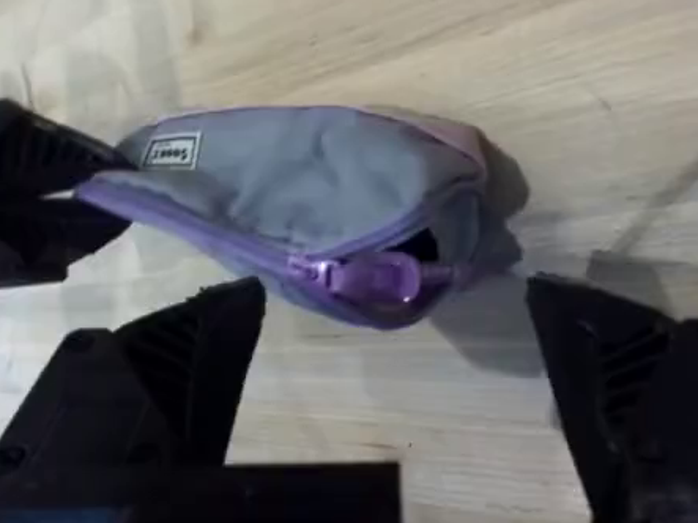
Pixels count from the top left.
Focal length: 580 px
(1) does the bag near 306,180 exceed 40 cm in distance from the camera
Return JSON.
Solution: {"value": false}
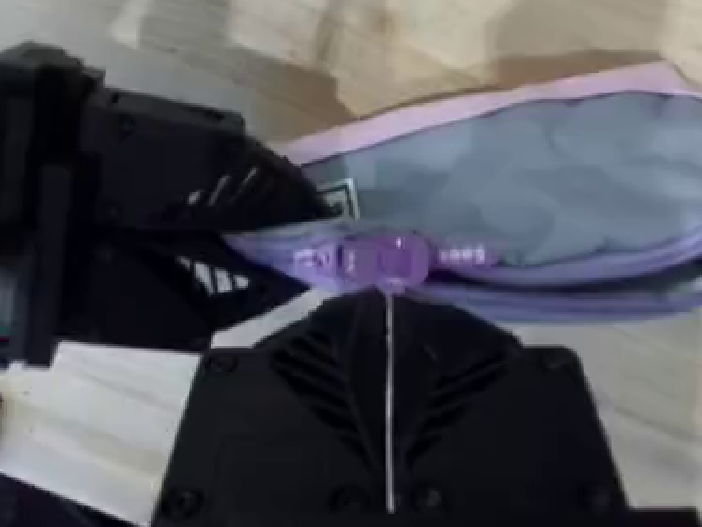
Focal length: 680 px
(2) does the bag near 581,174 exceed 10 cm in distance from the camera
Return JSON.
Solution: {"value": true}
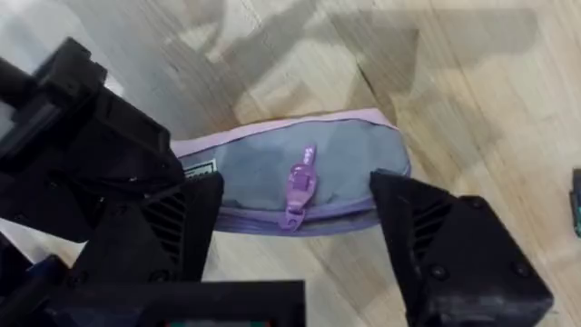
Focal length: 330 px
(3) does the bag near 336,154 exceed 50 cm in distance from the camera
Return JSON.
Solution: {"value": false}
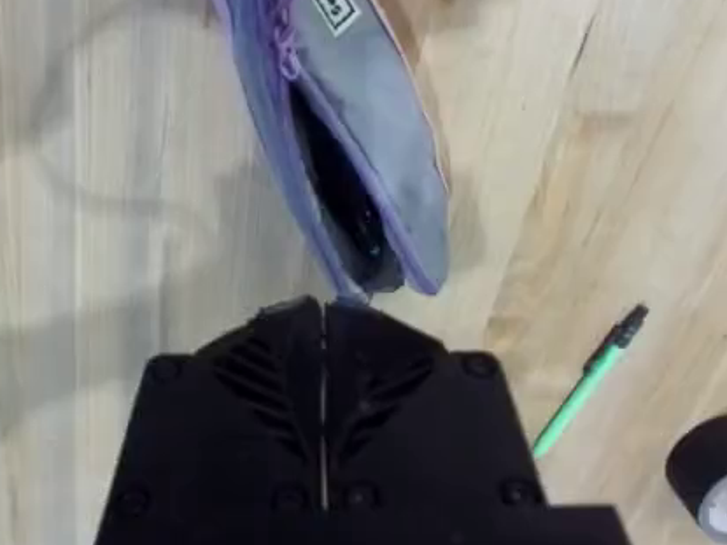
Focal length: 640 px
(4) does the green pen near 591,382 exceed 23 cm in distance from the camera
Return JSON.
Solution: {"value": true}
